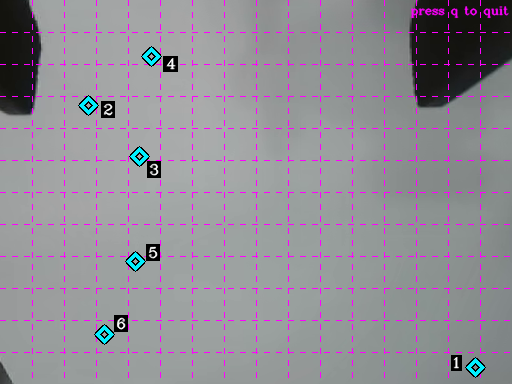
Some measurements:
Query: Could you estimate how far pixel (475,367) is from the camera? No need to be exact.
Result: About 576 mm.
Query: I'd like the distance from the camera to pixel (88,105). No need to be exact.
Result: About 399 mm.
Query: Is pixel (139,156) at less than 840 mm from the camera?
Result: Yes.
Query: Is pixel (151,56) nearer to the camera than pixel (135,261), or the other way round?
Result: Pixel (151,56).
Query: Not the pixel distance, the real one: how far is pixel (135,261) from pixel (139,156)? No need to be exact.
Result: About 92 mm.
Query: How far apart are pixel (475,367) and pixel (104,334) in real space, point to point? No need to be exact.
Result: About 318 mm.
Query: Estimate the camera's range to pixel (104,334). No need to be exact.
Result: About 520 mm.
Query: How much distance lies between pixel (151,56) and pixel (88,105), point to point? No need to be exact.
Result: About 51 mm.
